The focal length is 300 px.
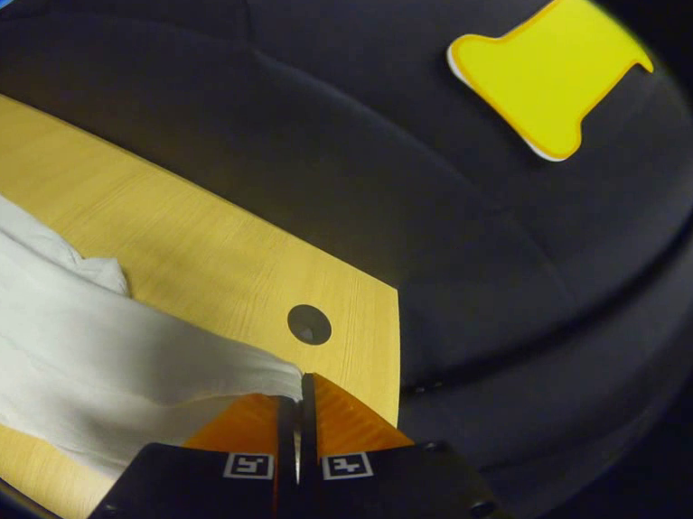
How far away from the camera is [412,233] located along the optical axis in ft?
1.161

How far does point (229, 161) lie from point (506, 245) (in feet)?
1.197

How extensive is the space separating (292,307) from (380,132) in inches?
9.00

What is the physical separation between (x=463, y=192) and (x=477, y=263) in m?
0.133

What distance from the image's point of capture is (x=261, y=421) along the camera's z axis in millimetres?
91

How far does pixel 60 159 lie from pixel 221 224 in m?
0.251

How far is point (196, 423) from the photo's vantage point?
0.507 feet

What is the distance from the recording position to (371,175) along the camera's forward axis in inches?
11.58

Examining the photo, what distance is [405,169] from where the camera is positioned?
28.0cm

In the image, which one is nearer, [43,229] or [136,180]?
[43,229]

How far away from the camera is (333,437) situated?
8.4 centimetres

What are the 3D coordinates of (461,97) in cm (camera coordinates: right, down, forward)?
(11.1, -15.9, 20.6)

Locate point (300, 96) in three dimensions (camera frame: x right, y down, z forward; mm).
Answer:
(-36, -170, 225)

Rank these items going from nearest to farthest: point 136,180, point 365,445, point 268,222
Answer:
point 365,445 → point 136,180 → point 268,222

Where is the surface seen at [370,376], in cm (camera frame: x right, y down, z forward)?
(3.4, 15.8, 32.0)

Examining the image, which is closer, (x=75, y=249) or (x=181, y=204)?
(x=75, y=249)

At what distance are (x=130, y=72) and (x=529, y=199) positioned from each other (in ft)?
1.566

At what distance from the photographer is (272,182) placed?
319 mm

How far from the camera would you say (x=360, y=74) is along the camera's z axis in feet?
0.664

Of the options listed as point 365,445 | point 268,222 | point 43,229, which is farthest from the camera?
point 268,222

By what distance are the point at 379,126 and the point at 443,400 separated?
19.12 inches

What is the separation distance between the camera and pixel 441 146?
25.2 cm

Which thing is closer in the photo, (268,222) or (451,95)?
(451,95)
